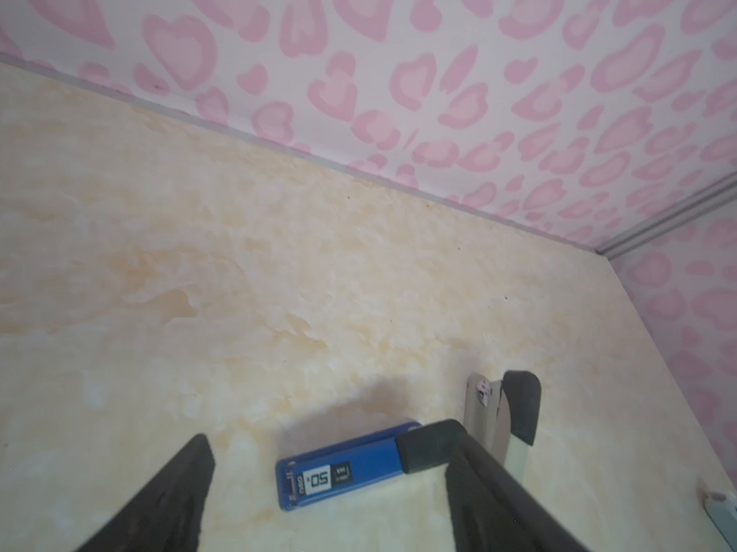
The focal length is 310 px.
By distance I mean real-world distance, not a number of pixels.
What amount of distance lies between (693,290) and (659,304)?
0.180 ft

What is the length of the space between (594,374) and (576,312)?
0.340 feet

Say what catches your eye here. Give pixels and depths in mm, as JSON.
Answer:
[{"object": "blue stapler", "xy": [344, 470], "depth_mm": 222}]

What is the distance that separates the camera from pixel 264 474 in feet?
0.754

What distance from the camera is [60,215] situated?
0.231 meters

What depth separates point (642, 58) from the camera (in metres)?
0.431

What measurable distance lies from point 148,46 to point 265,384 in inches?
14.01

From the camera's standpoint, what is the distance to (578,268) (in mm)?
670

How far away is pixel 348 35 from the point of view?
340 mm

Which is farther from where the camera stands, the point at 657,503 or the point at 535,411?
the point at 657,503

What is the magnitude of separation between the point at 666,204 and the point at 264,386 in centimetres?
83.5

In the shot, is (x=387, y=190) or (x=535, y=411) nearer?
(x=535, y=411)

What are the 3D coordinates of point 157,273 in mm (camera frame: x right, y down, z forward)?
(-187, -2, 252)

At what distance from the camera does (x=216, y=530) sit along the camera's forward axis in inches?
7.89

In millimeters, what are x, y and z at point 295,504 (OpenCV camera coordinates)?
(-52, 149, 210)

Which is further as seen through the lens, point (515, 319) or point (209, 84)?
point (515, 319)

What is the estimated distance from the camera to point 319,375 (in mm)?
288

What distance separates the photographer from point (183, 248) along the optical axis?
274 mm
